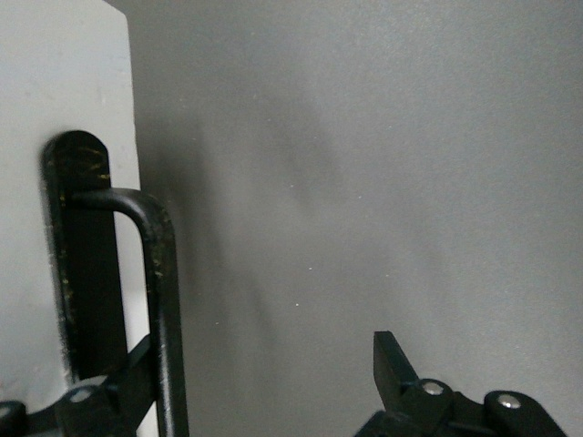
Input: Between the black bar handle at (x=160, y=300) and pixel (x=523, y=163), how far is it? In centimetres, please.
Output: approximately 24.1 centimetres
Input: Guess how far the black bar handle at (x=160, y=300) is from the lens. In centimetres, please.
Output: approximately 12.2 centimetres
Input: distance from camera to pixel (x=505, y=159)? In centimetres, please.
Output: approximately 23.9 centimetres
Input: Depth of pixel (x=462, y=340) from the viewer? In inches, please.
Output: approximately 10.4 inches
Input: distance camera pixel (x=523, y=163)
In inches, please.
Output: approximately 9.3 inches
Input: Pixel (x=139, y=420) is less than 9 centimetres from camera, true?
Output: no
